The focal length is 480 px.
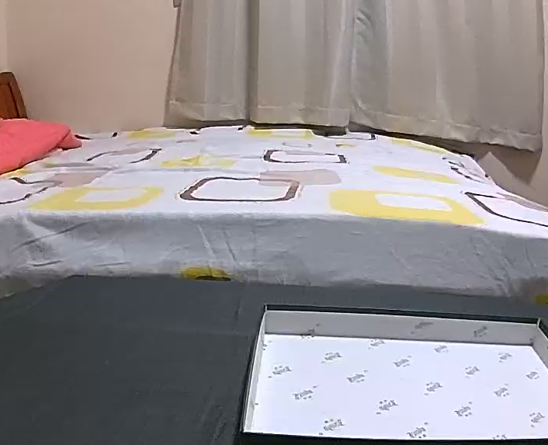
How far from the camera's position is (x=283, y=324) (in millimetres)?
512

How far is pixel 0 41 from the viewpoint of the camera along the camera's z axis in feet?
6.656

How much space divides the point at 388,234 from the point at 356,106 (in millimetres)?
1437

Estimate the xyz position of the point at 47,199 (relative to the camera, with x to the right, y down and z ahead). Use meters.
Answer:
(-0.446, -0.062, 0.879)

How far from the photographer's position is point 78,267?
2.481 ft

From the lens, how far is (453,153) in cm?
195.7

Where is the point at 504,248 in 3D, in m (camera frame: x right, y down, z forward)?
(0.369, 0.026, 0.700)

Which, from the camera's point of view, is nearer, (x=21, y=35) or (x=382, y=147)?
(x=382, y=147)

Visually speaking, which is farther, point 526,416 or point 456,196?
point 456,196

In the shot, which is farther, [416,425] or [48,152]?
[48,152]

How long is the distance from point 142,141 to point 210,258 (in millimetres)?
1178

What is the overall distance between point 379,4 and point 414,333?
1760 mm

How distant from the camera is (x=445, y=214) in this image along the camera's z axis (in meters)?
0.768

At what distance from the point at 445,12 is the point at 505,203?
1.293 metres

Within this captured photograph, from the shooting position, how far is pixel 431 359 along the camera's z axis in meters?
0.469

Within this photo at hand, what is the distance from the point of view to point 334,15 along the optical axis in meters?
1.890

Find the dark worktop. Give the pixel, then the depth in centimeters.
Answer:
(70, 429), 35.0 centimeters

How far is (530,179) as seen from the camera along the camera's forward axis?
2.081 meters
